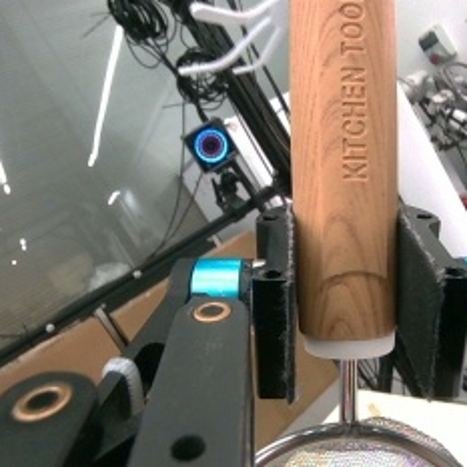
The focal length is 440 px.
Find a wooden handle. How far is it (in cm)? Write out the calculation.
Position in the image: (341, 15)
Edges: (293, 163), (396, 162)
Span in pixels = sqrt((396 - 293)**2 + (163 - 162)**2) = 103 px
Physical span ~ 2.3 cm
Depth = focal length * physical span / span in pixels = 440 * 2.3 / 103 = 9.8 cm
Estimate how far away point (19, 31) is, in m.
2.747
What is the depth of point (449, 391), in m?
0.084
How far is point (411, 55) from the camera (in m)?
3.269
